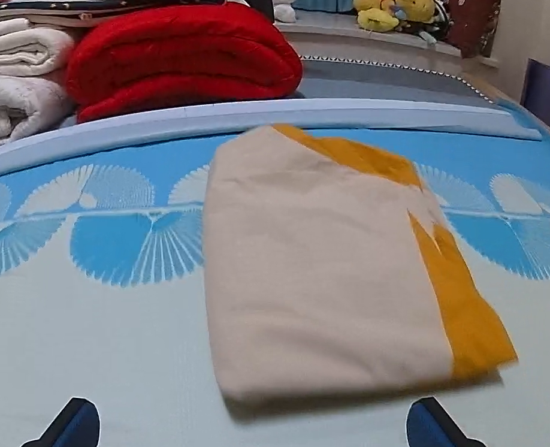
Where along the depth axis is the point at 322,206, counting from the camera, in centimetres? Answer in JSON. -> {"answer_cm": 41.4}
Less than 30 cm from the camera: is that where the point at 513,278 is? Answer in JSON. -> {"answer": false}
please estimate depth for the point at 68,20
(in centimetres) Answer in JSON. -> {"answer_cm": 71.7}
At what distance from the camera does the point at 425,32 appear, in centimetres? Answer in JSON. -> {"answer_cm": 129.7}
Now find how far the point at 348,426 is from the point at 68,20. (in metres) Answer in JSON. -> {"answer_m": 1.000}
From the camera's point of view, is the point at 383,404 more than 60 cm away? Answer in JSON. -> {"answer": false}
